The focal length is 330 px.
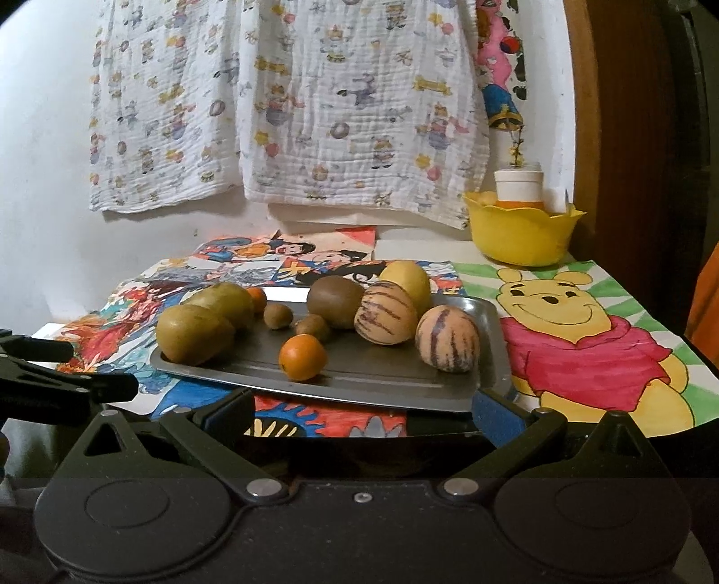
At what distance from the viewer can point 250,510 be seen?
0.048 m

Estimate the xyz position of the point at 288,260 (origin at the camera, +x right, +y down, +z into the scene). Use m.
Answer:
(-0.121, -0.079, 0.529)

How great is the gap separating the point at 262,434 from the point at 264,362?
92mm

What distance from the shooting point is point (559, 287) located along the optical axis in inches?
16.22

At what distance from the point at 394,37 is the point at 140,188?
655 mm

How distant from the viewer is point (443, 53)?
1.508 feet

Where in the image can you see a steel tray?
(381,382)

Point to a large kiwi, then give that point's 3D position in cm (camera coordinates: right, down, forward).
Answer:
(335, 300), at (-2.5, -0.8, 30.4)

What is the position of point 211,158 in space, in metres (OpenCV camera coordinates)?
(-0.309, -0.308, 0.584)

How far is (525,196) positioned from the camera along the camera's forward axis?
0.451m

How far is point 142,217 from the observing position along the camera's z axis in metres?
0.689

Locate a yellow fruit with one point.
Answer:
(407, 280)

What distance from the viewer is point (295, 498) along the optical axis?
5.3 centimetres

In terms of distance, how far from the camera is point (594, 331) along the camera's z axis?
1.001 feet

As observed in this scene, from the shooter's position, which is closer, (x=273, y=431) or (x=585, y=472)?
(x=585, y=472)

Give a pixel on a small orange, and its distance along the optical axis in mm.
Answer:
(303,357), 233 mm

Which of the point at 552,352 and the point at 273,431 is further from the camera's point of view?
the point at 552,352

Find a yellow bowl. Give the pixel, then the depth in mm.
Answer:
(521, 236), 443 mm

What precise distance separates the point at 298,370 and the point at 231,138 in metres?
0.569

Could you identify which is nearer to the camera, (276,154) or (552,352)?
(552,352)

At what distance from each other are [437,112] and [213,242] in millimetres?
519

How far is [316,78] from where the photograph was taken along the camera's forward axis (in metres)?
0.516
